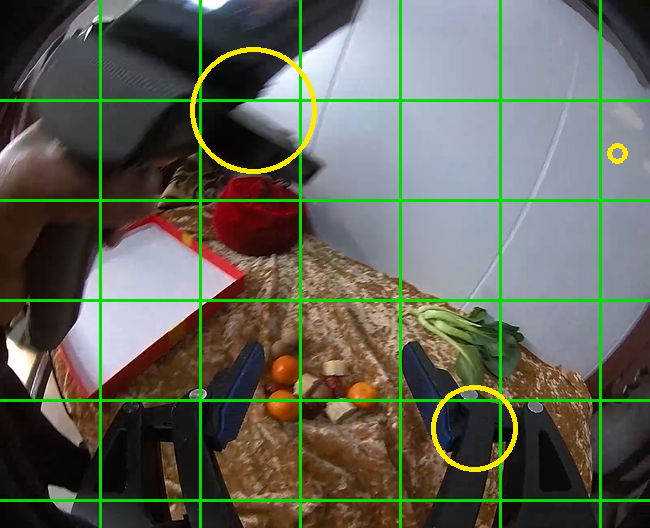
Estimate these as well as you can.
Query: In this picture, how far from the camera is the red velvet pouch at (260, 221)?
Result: Along the camera's viewing axis, the red velvet pouch at (260, 221) is 378 millimetres out.
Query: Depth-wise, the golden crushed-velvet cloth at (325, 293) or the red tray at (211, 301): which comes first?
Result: Weighing the golden crushed-velvet cloth at (325, 293) against the red tray at (211, 301) for camera distance, the nearer is the red tray.
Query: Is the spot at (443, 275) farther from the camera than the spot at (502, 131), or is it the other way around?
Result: When the spot at (443, 275) and the spot at (502, 131) are compared by camera distance, the farther is the spot at (443, 275).
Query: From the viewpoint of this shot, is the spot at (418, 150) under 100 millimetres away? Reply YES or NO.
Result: NO
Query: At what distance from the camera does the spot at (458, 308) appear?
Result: The estimated depth of the spot at (458, 308) from the camera is 430 millimetres.
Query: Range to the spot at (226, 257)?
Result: From the lens, the spot at (226, 257) is about 383 millimetres away.
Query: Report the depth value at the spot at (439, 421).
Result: The camera is separated from the spot at (439, 421) by 65 millimetres.
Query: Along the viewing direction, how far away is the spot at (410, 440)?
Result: The picture puts the spot at (410, 440) at a depth of 218 millimetres.
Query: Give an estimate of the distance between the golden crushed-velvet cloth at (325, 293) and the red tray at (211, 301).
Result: The golden crushed-velvet cloth at (325, 293) and the red tray at (211, 301) sit about 165 millimetres from each other.
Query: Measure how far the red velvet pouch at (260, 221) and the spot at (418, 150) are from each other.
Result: The estimated distance from the spot at (418, 150) to the red velvet pouch at (260, 221) is 281 millimetres.
